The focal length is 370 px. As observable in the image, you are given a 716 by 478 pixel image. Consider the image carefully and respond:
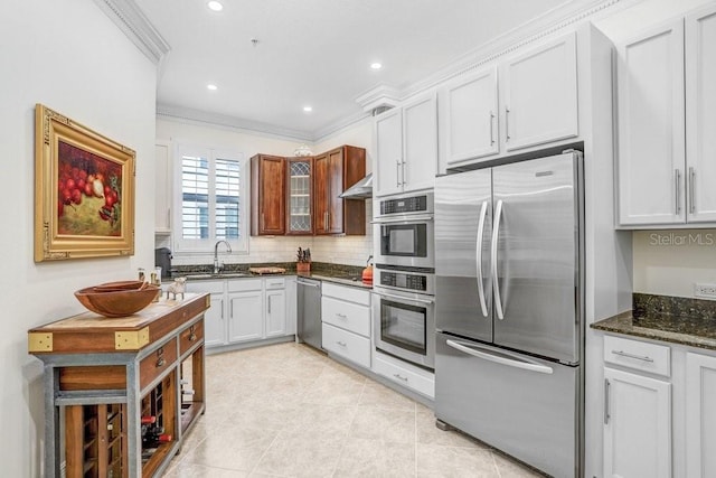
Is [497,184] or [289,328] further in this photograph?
[289,328]

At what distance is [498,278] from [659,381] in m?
0.89

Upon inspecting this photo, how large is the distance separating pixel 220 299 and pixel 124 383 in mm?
2728

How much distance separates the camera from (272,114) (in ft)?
16.4

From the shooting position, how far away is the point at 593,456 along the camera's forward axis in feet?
6.51

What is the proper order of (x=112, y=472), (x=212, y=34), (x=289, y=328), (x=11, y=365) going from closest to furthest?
(x=11, y=365) < (x=112, y=472) < (x=212, y=34) < (x=289, y=328)

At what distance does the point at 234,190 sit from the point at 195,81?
5.22ft

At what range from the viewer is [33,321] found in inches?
70.5

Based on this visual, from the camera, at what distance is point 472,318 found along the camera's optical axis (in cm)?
249

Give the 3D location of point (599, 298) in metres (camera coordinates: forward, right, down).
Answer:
(2.03, 1.31, 0.32)

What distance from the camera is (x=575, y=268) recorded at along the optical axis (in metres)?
2.00

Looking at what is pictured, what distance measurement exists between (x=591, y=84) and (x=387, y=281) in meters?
2.07

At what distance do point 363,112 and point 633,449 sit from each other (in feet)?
13.5

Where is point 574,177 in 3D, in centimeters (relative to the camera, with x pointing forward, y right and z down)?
(200, 116, -33)

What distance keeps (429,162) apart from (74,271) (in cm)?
251

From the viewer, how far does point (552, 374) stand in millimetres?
2076

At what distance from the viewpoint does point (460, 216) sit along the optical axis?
2553 millimetres

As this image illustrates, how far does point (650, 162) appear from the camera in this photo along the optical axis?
2.04m

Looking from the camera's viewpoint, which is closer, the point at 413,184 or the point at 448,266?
the point at 448,266

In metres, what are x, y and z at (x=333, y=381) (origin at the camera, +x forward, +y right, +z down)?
(3.66, -0.24, 1.39)

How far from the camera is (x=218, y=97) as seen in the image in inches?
174

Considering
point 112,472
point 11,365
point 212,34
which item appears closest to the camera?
point 11,365

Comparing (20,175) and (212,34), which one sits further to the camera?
(212,34)
